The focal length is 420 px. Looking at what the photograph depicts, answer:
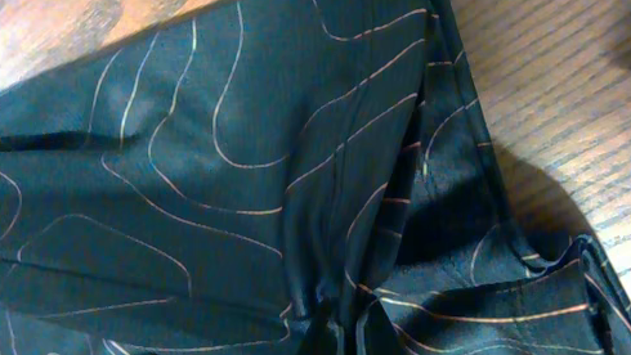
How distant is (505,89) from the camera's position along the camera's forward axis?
12.4 centimetres

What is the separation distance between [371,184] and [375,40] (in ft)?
0.147

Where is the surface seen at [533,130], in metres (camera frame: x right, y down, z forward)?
(0.068, -0.015, 0.125)

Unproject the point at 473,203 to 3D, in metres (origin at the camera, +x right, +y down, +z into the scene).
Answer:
(0.050, 0.008, 0.129)

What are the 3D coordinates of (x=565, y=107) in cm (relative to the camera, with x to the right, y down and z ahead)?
(7.6, -2.1, 12.0)

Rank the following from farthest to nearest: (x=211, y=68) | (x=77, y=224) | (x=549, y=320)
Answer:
(x=77, y=224), (x=211, y=68), (x=549, y=320)

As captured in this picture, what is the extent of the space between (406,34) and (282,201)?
0.228 ft

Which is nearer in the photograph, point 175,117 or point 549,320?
point 549,320

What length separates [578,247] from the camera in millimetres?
122

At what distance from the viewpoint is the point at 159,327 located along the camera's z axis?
18.0 cm

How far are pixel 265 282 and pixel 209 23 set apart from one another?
0.095m

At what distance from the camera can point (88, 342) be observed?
20.4 centimetres

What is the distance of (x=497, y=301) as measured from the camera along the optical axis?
129 mm

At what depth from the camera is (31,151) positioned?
0.589 ft

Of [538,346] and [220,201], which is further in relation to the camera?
[220,201]

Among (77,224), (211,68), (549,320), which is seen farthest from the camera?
(77,224)

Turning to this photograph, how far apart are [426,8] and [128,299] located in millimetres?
166

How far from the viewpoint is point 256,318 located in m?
0.166

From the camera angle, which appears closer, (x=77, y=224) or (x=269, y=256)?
(x=269, y=256)

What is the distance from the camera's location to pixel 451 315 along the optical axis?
0.135m

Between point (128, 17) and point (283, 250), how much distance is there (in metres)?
0.103

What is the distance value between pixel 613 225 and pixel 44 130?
211 mm

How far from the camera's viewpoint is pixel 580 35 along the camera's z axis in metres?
0.114
